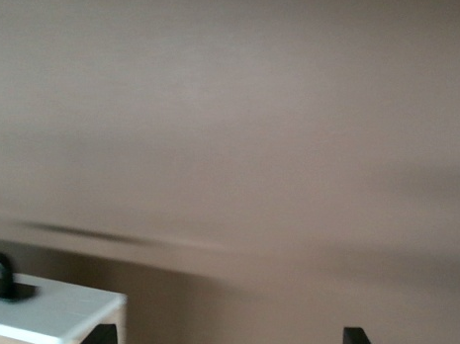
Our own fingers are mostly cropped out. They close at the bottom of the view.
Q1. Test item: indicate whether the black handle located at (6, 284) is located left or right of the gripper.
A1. left

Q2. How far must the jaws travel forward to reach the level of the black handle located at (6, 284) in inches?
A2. 6.0

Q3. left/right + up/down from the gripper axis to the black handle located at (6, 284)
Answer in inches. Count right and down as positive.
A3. [-7.8, 1.3]

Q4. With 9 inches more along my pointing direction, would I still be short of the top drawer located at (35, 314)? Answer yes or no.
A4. No

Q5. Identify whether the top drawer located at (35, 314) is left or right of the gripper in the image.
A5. left

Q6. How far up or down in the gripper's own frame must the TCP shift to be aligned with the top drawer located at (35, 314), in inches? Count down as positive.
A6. 1.9

